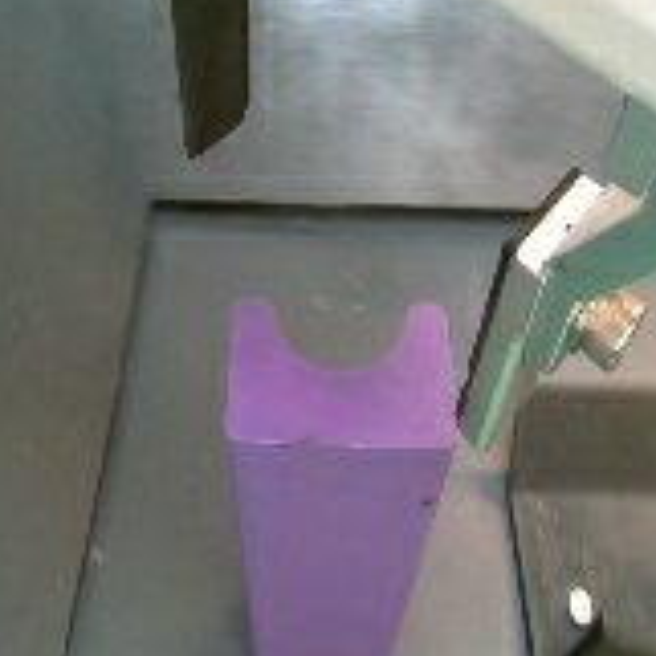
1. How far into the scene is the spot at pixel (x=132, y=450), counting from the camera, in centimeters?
32.5 cm
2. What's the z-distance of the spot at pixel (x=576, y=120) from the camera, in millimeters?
403 mm
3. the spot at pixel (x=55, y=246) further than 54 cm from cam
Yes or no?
No
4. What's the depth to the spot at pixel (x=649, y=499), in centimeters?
31.7 cm
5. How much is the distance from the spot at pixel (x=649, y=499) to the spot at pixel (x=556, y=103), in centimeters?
18.7 cm
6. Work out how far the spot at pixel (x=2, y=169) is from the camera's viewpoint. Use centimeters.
31.5 cm
